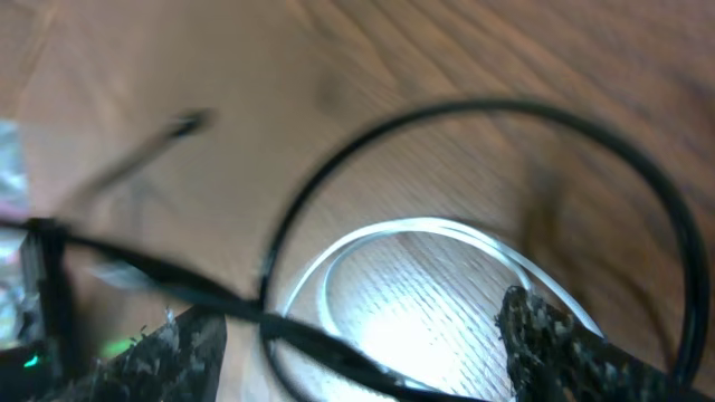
Query: Give the depth of the point at (380,126) relative to the camera. Use centimeters.
Result: 19.6 cm
Query: Camera-to-point at (441,361) range? Use centimeters.
Result: 16.0 cm
Query: nearer the camera? the point at (43,228) or the point at (527,303)
Result: the point at (527,303)
Query: The point at (380,126) from the point at (527,303), distance? Use centimeters.
Result: 13.3 cm
Query: Between the point at (583,217) and the point at (97,261), which is nearer the lens?
Result: the point at (583,217)
Query: distance from camera to the point at (430,102)? Use centimeters.
Result: 18.1 cm
Query: How far is the point at (97,261) to the point at (441,361)? Use centimeters.
Result: 37.3 cm
